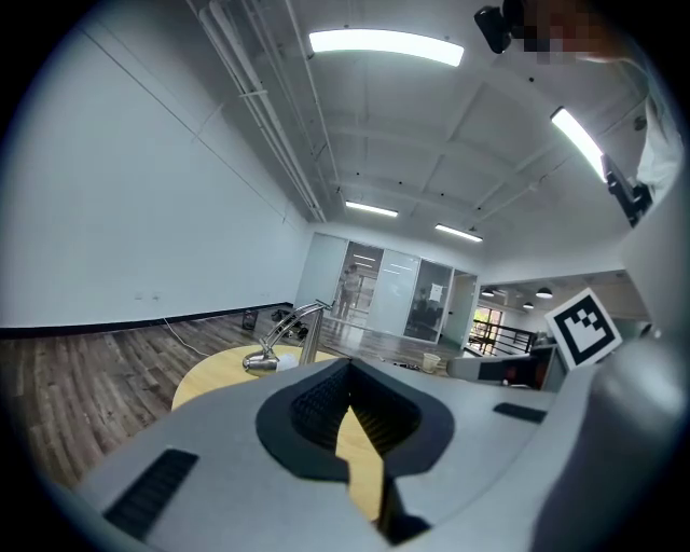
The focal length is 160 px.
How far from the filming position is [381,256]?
463.3cm

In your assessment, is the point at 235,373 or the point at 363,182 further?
the point at 363,182

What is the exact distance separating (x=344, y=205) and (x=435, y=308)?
390.9 centimetres

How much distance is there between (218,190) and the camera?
5.600ft

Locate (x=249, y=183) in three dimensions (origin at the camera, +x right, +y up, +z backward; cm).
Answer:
(-159.7, 155.5, -222.2)

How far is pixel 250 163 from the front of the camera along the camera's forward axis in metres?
2.075

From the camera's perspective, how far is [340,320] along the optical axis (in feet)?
14.976

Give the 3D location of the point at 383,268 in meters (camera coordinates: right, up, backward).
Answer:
(1.044, 0.267, -4.601)

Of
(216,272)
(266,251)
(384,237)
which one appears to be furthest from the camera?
(384,237)

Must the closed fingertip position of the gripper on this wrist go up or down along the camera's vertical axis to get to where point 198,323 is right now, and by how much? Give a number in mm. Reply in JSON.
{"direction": "down", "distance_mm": 558}

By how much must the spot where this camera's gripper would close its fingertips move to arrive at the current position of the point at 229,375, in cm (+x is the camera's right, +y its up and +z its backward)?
(-31.6, -20.2, -22.4)

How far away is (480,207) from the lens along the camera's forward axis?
331.3 centimetres

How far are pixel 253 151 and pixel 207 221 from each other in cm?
139.3

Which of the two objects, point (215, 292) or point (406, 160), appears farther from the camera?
point (406, 160)

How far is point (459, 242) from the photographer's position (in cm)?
445.6

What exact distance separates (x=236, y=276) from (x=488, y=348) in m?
6.667

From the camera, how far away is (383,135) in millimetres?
2290

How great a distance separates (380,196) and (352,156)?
4.468 ft

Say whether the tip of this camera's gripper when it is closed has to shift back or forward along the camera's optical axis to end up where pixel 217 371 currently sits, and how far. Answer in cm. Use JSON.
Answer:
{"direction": "forward", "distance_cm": 21.9}

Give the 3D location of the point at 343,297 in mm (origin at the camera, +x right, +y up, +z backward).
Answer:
(-101, -538, -4616)

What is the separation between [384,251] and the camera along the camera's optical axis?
182.72 inches

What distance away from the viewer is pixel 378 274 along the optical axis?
459.7cm

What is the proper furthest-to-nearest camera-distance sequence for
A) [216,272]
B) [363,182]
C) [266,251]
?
1. [363,182]
2. [266,251]
3. [216,272]

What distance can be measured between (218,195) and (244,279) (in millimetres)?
1498

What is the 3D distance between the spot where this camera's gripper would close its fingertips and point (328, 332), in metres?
3.365

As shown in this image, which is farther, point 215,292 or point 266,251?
point 266,251

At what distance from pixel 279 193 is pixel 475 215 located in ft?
15.756
